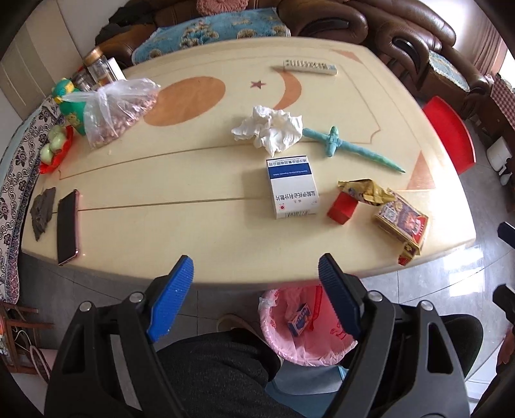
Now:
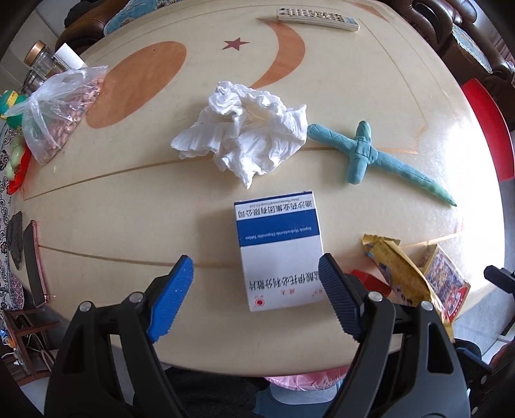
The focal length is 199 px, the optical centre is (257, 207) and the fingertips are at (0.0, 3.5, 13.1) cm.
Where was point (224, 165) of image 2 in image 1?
[261, 142]
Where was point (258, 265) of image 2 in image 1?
[280, 187]
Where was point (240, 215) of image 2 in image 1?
[270, 164]
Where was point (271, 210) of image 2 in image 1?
[285, 163]
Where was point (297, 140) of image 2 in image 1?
[297, 133]
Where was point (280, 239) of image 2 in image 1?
[291, 175]
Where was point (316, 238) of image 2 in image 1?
[310, 175]
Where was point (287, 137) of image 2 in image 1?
[292, 131]
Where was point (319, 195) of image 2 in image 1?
[310, 162]
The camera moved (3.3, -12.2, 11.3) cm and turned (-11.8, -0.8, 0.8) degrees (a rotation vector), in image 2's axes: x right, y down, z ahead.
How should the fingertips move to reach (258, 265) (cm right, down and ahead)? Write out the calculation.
Same point in image 1: (280, 187)
Lens distortion: small
With the camera's turn undone = (280, 187) rotated by (11.8, 0.8, -0.8) degrees = (283, 144)
Shift in y = 144 - 265 = -121 px
Pixels from centre = 144 - 207 = -63 px
Depth = (focal length * move down - pixels from centre * move ahead) / shift = (199 * (-12.2) - (-63) * 11.3) / (-121) = (-2427.8 - (-711.9)) / (-121) = -1715.9 / (-121) = 14.2 cm
Right of the camera ~ 0.1 cm
Down from the camera ~ 4.3 cm
Offset = (right, down, depth) - fingertips = (0.1, 4.3, 14.2) - (0.0, 3.5, 13.1) = (0.1, 0.8, 1.1) cm
Would closing now pinch that exact spot? maybe
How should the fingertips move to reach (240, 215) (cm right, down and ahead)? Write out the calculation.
Same point in image 1: (270, 164)
Lens distortion: small
With the camera's turn undone = (270, 164) rotated by (11.8, 0.8, -0.8) degrees = (273, 118)
Shift in y = 118 - 215 = -97 px
Pixels from centre = 118 - 207 = -89 px
Depth = (focal length * move down - pixels from centre * move ahead) / shift = (199 * (-12.2) - (-89) * 11.3) / (-97) = (-2427.8 - (-1005.7)) / (-97) = -1422.1 / (-97) = 14.7 cm
Right of the camera = (x - centre x) * depth / focal length = (240 - 257) * 14.7 / 199 = -1.3 cm
Down from the camera = (y - centre y) * depth / focal length = (215 - 207) * 14.7 / 199 = 0.6 cm
Offset = (right, down, depth) - fingertips = (-1.3, 0.6, 14.7) - (0.0, 3.5, 13.1) = (-1.3, -2.9, 1.6) cm
Would closing now pinch that exact spot? no
